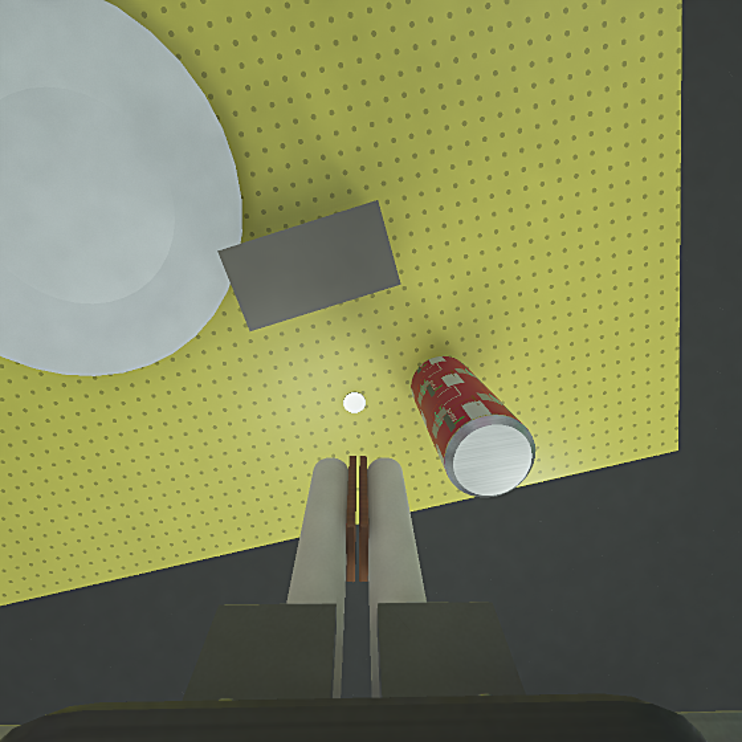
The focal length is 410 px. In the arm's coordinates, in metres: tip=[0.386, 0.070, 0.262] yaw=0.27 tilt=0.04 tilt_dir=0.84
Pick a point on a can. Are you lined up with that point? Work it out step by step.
Can: at (472, 429)
Where the gripper would land: (351, 341)
Error right in the image ≈ 0.065 m
Error up in the image ≈ -0.019 m
Image right, in the arm's axes = (cos(yaw), sin(yaw)) = (cos(0.27), sin(0.27)) = (0.964, 0.267)
Image up, in the arm's axes = (-sin(yaw), cos(yaw)) = (-0.267, 0.964)
Move = error right × image right + error up × image up = 0.065 × (0.964, 0.267) + (-0.019) × (-0.267, 0.964) = (0.068, -0.001) m
Target = tip + move = (0.386, 0.070) + (0.068, -0.001) = (0.454, 0.069) m
Distance to move = √(0.068² + (-0.001)²) = 0.068 m
Lined up (within 0.02 m)? 0.068 ≥ 0.02, so no
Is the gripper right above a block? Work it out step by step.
Block: at (312, 265)
Where the gripper would land: (351, 341)
Error right in the image ≈ -0.025 m
Error up in the image ≈ 0.065 m
Image right, in the arm's axes = (cos(yaw), sin(yaw)) = (cos(0.27), sin(0.27)) = (0.964, 0.267)
Image up, in the arm's axes = (-sin(yaw), cos(yaw)) = (-0.267, 0.964)
Move = error right × image right + error up × image up = -0.025 × (0.964, 0.267) + 0.065 × (-0.267, 0.964) = (-0.041, 0.056) m
Target = tip + move = (0.386, 0.070) + (-0.041, 0.056) = (0.345, 0.126) m
Distance to move = √((-0.041)² + 0.056²) = 0.069 m
Lined up (within 0.02 m)? 0.069 ≥ 0.02, so no
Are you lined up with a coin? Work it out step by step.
Coin: at (354, 402)
Where the gripper would land: (351, 341)
Error right in the image ≈ 0.003 m
Error up in the image ≈ -0.054 m
Image right, in the arm's axes = (cos(yaw), sin(yaw)) = (cos(0.27), sin(0.27)) = (0.964, 0.267)
Image up, in the arm's axes = (-sin(yaw), cos(yaw)) = (-0.267, 0.964)
Move = error right × image right + error up × image up = 0.003 × (0.964, 0.267) + (-0.054) × (-0.267, 0.964) = (0.017, -0.051) m
Target = tip + move = (0.386, 0.070) + (0.017, -0.051) = (0.403, 0.019) m
Distance to move = √(0.017² + (-0.051)²) = 0.054 m
Lined up (within 0.02 m)? 0.054 ≥ 0.02, so no
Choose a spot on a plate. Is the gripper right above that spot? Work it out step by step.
Plate: at (105, 192)
Where the gripper would land: (351, 341)
Error right in the image ≈ -0.178 m
Error up in the image ≈ 0.110 m
Image right, in the arm's axes = (cos(yaw), sin(yaw)) = (cos(0.27), sin(0.27)) = (0.964, 0.267)
Image up, in the arm's axes = (-sin(yaw), cos(yaw)) = (-0.267, 0.964)
Move = error right × image right + error up × image up = -0.178 × (0.964, 0.267) + 0.110 × (-0.267, 0.964) = (-0.201, 0.059) m
Target = tip + move = (0.386, 0.070) + (-0.201, 0.059) = (0.185, 0.129) m
Distance to move = √((-0.201)² + 0.059²) = 0.209 m
Lined up (within 0.02 m)? 0.209 ≥ 0.02, so no
